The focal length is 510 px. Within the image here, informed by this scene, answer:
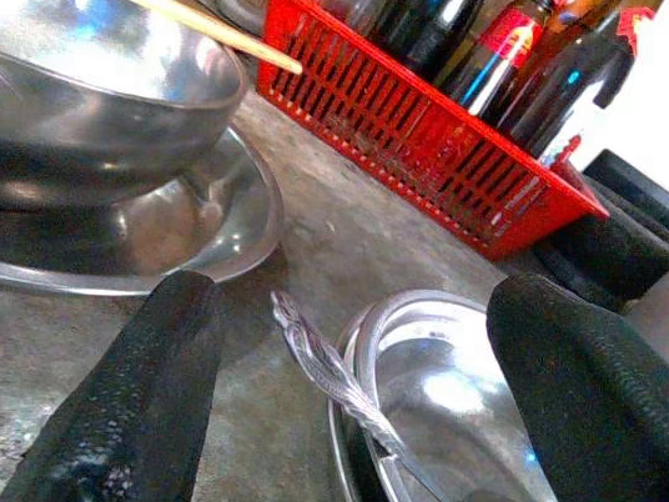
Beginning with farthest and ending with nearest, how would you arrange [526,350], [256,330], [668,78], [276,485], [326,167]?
[668,78] > [326,167] > [256,330] > [276,485] > [526,350]

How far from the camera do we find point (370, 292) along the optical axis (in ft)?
0.894

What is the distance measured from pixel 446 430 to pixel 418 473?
7.8 centimetres

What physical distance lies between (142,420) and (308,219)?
243 millimetres

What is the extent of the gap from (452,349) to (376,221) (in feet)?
0.535

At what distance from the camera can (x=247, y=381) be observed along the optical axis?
0.175 m

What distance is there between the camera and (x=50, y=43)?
7.65 inches

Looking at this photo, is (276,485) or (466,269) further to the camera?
(466,269)

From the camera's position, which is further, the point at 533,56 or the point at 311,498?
the point at 533,56

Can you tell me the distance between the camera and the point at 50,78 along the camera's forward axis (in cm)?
11.3

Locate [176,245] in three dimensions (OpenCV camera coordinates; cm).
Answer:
(-6.0, -0.2, 18.9)

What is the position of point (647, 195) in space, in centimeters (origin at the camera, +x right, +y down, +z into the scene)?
(35.8, -6.4, 59.2)

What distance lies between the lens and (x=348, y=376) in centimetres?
10.9

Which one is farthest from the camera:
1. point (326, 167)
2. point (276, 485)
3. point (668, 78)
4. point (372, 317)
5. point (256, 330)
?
point (668, 78)

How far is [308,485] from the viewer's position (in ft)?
0.515

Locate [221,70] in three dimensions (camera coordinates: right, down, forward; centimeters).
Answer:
(-4.3, -6.9, 19.1)

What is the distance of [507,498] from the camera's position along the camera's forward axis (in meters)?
0.189

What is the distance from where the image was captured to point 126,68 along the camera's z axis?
19.2 centimetres

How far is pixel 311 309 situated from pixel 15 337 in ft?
0.397

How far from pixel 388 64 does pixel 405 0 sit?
83mm

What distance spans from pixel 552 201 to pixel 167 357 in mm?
367

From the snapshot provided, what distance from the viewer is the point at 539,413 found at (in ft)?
0.278

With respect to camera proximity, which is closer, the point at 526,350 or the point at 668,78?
the point at 526,350
